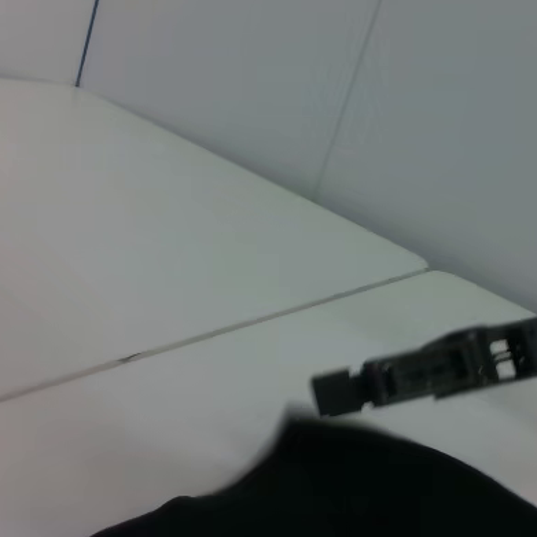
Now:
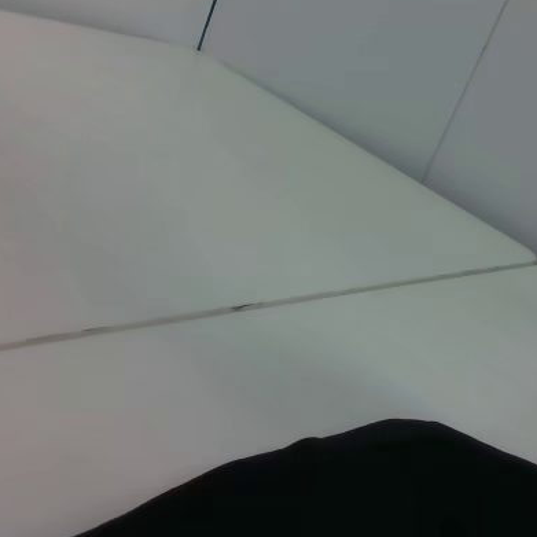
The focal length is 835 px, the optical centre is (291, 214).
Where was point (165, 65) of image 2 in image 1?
[42, 105]
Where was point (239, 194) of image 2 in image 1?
[125, 235]
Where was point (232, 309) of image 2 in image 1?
[120, 361]
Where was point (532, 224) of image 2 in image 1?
[421, 231]
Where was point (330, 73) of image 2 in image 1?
[212, 99]
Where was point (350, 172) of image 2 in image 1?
[240, 197]
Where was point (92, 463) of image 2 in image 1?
out of view
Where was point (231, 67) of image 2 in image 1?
[113, 100]
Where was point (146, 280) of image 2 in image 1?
[25, 343]
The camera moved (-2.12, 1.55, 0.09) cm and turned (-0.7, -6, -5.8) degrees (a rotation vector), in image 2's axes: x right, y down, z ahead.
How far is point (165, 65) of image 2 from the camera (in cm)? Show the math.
In image 1: (42, 105)
Lens distortion: small
Corrected for the turn = (42, 105) rotated by (0.7, 6, 5.8) degrees = (147, 78)
Disparity in x = 147 - 165 = -18 px
Pixels from centre = 147 - 291 = -144 px
Depth = (focal length * move right - pixels from centre * move ahead) / disparity = (835 * (-2.12) - (-144) * 0.09) / (-18) = (-1770.2 - (-12.96)) / (-18) = -1757.24 / (-18) = 97.6 cm
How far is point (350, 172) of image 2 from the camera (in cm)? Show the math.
In image 1: (240, 197)
Lens distortion: small
Corrected for the turn = (240, 197) rotated by (0.7, 6, 5.8) degrees = (330, 186)
Disparity in x = 330 - 350 = -20 px
Pixels from centre = 330 - 291 = 39 px
Depth = (focal length * move right - pixels from centre * move ahead) / disparity = (835 * (-2.12) - 39 * 0.09) / (-20) = (-1770.2 - 3.51) / (-20) = -1773.71 / (-20) = 88.7 cm
